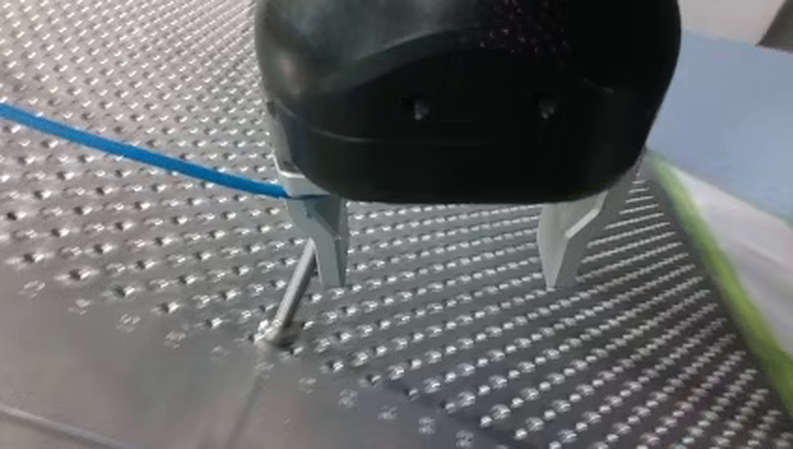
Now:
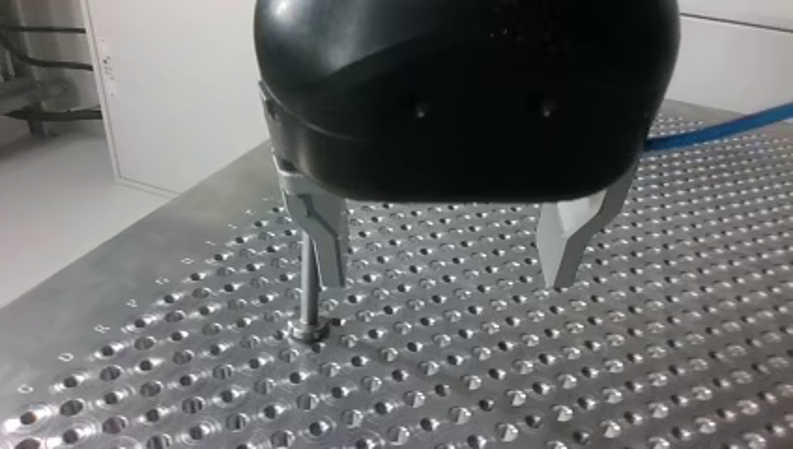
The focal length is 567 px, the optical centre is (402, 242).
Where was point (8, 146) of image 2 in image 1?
out of view
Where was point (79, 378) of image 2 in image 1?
out of view
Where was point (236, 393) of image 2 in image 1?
out of view
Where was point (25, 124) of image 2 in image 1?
out of view
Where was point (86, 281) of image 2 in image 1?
out of view
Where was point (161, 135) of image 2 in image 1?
out of view
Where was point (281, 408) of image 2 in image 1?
out of view
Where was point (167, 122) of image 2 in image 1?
out of view
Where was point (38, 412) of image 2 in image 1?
out of view
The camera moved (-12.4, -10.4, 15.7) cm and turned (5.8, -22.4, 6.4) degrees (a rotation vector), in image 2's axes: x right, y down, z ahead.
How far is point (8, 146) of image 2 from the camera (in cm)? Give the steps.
In image 1: out of view, so can't triangulate
Depth by eye: about 181.0 cm
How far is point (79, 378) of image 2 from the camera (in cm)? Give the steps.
In image 1: out of view, so can't triangulate
Depth by eye: about 23.5 cm
